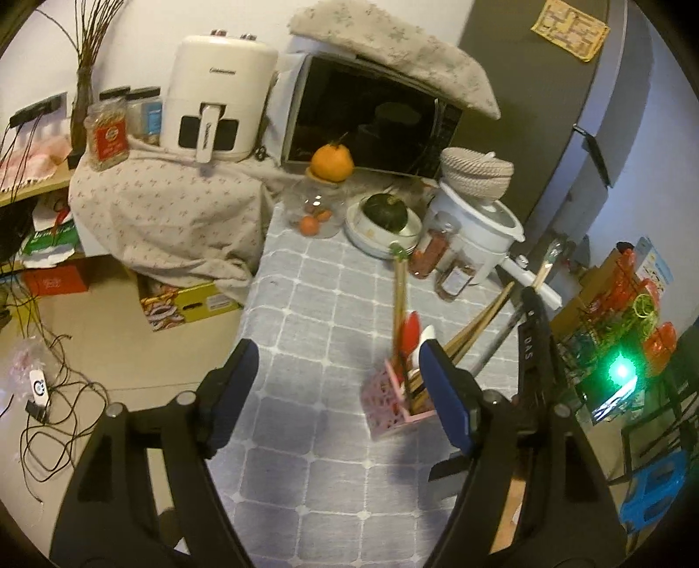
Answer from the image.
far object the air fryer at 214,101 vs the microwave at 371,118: The microwave
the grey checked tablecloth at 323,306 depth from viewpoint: 437 millimeters
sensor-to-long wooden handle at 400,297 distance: 229 millimeters
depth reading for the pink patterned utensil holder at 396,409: 254 millimeters
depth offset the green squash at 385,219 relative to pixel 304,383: 207 millimeters
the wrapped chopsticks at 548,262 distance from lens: 221 millimeters
